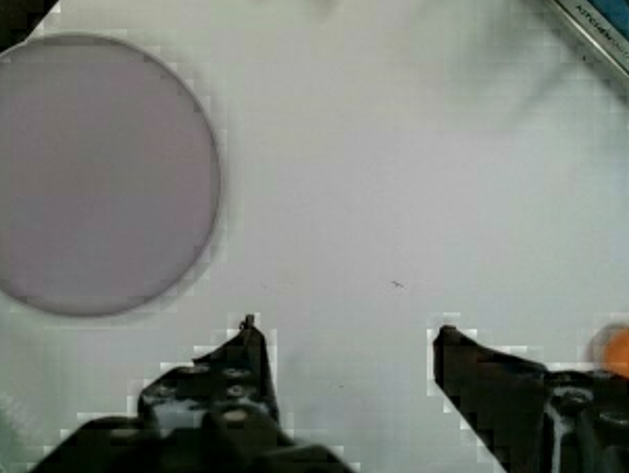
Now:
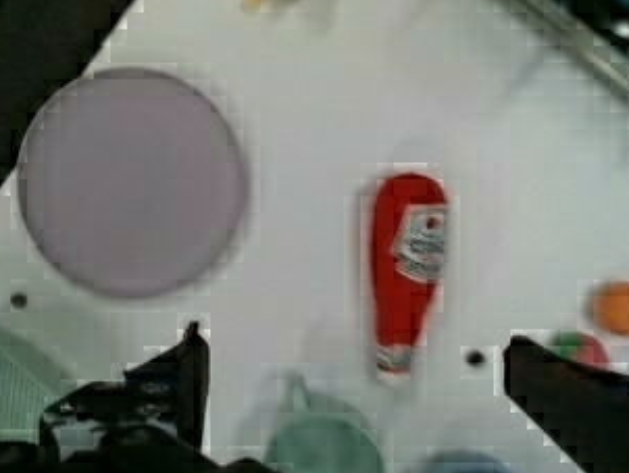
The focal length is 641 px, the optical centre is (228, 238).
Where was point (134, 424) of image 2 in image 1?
on the gripper
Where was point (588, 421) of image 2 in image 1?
on the gripper
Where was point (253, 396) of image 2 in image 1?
hidden
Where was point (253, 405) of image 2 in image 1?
hidden
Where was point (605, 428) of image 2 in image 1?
on the gripper
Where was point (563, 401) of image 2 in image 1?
on the gripper
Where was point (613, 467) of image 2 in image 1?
on the gripper
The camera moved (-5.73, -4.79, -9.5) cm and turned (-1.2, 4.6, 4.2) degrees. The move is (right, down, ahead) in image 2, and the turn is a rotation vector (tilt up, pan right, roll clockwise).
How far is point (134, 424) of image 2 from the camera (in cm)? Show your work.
In image 1: it moves with the camera, so can't triangulate
Depth by eye ≈ 10.8 cm
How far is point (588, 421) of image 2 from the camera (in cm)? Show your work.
In image 1: it moves with the camera, so can't triangulate
Depth by eye ≈ 13.3 cm
